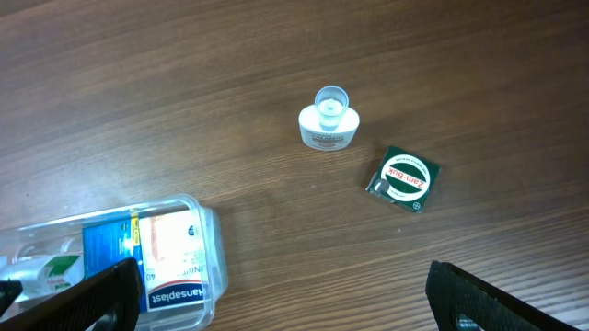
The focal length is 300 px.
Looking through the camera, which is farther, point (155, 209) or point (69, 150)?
point (69, 150)

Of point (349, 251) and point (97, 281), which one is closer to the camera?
point (97, 281)

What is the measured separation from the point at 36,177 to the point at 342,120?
0.443 meters

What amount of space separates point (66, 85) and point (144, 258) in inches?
12.02

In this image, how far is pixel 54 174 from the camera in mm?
425

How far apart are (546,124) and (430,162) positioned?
17.3 centimetres

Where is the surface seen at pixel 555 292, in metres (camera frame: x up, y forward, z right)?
(-0.151, 0.347, 0.309)

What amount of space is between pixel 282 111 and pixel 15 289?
38.1 centimetres

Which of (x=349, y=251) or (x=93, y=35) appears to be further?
(x=93, y=35)

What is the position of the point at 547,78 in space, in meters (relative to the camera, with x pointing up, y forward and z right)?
(0.115, 0.394, 0.340)

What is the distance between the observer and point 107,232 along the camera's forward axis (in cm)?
36.5

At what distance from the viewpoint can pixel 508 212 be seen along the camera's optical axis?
0.367 m

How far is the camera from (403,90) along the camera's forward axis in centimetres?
40.7

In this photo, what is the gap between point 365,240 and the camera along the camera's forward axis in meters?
0.375

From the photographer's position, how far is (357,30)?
429 millimetres

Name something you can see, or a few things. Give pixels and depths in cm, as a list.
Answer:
- white cap (328, 124): 29.3 cm
- green Zam-Buk tin (403, 179): 35.6 cm
- container (211, 241): 35.9 cm

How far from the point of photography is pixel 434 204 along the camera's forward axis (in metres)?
0.376

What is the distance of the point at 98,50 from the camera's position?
1.496 ft
